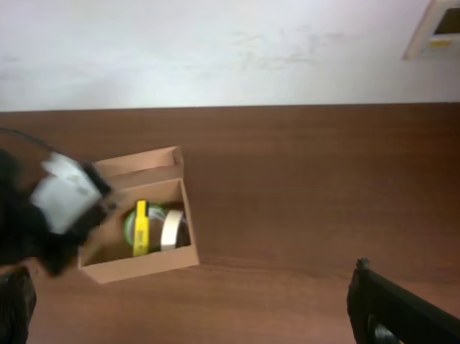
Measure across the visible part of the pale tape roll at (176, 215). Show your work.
True span ≈ 6.8 cm
Edge pixels: (165, 249), (175, 211)
Apparent span = sqrt((175 - 165)^2 + (249 - 211)^2) = 39 px
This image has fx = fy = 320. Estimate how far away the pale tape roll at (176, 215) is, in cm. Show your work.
Depth = focal length * true span / apparent span = 320 * 6.8 / 39 = 55.8 cm
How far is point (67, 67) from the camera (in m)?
0.76
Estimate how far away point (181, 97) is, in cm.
81.8
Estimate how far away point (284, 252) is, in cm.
59.7
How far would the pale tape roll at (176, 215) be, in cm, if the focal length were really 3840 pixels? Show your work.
Depth = focal length * true span / apparent span = 3840 * 6.8 / 39 = 669.5 cm
